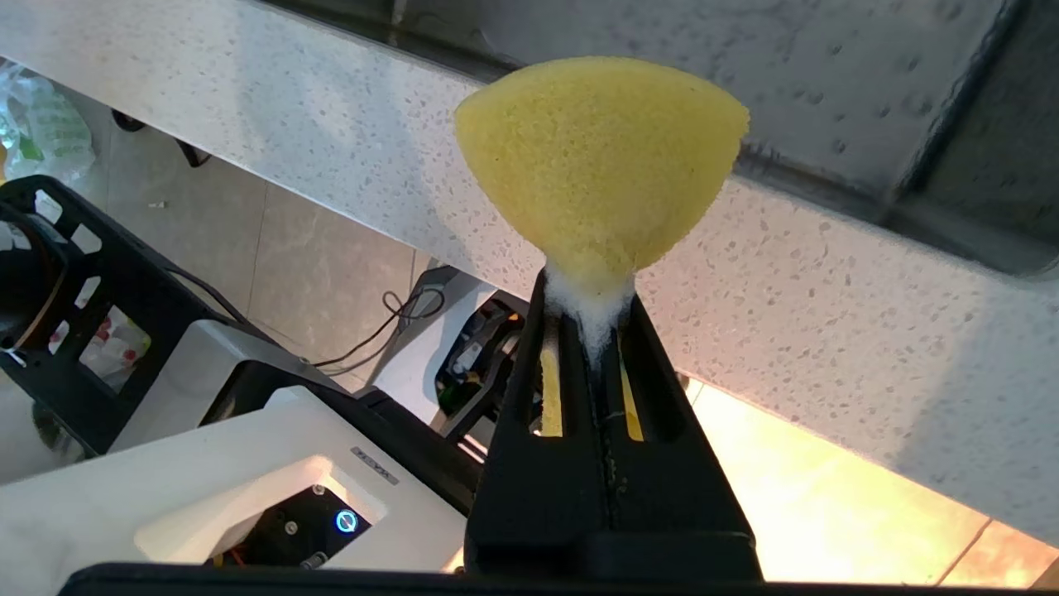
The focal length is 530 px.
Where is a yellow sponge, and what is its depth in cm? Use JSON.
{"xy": [597, 137], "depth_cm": 9.5}
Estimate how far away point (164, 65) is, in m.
0.35
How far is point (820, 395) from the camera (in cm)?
26.1
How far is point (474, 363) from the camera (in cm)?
108.8
